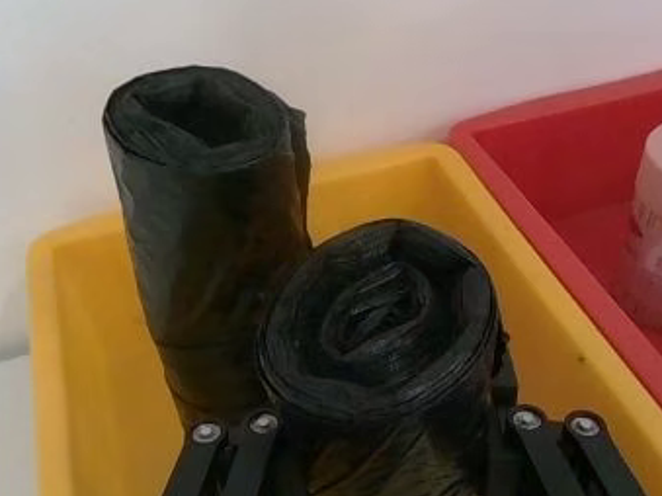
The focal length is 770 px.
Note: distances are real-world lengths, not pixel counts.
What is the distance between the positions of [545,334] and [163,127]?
14.1 cm

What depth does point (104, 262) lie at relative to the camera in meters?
0.32

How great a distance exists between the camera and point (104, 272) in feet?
1.06

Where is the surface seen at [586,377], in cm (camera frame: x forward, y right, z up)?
(23.1, 7.9, -4.0)

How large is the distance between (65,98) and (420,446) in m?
0.21

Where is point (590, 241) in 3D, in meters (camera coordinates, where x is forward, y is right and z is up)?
(0.389, 0.133, 0.003)

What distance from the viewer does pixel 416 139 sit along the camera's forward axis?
0.36 metres

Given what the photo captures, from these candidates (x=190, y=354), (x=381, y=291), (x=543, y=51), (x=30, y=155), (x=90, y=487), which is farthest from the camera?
(x=543, y=51)

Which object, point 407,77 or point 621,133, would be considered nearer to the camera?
point 407,77

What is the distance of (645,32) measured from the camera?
363 mm

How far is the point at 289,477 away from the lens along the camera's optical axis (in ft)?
0.48

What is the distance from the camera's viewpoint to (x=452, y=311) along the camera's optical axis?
149 millimetres

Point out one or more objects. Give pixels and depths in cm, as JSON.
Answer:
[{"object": "garbage bag", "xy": [379, 362], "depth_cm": 14.2}, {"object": "yellow bin", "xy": [79, 332], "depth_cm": 30.8}]

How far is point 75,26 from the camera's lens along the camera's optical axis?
0.28 m

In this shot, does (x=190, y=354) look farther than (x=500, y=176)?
No

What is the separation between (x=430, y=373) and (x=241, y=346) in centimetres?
8.9

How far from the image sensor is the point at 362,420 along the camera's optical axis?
13.7 cm

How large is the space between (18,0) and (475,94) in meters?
0.19
